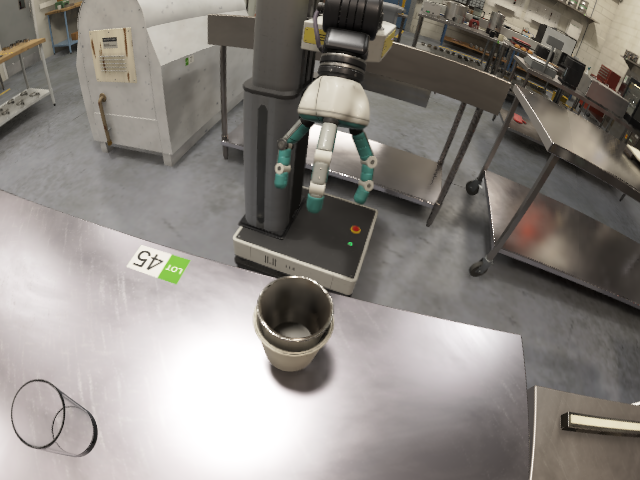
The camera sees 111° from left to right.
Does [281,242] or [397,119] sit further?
[397,119]

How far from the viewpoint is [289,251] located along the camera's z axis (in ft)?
4.555

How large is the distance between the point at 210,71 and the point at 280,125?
1.486m

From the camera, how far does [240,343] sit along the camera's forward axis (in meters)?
0.420

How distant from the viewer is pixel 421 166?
214.8cm

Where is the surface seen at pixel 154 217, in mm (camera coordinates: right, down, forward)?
(-961, -131, 1750)

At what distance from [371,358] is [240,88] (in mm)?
2844

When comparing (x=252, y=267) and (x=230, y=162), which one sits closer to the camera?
(x=252, y=267)

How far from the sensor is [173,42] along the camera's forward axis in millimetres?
1593

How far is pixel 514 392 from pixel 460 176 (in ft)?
7.712

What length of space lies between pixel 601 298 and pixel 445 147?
64.27 inches

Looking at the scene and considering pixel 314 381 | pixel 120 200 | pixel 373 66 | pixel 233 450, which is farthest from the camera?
pixel 120 200

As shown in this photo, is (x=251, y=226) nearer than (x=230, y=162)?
Yes

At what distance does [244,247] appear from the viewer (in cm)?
140.3

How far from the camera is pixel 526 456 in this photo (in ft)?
1.097

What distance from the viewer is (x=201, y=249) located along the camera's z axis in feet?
5.397

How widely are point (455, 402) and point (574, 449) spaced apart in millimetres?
387

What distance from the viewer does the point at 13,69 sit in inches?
137.49

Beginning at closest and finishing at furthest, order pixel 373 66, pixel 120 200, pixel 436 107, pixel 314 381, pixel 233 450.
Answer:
pixel 233 450 < pixel 314 381 < pixel 373 66 < pixel 120 200 < pixel 436 107

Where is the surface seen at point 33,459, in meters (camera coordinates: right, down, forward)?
(-0.370, 0.284, 0.241)

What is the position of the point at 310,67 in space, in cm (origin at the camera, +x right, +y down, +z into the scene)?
(-3.3, -60.6, 105.1)

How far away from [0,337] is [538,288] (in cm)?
237.7

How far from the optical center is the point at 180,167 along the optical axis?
2.088 metres
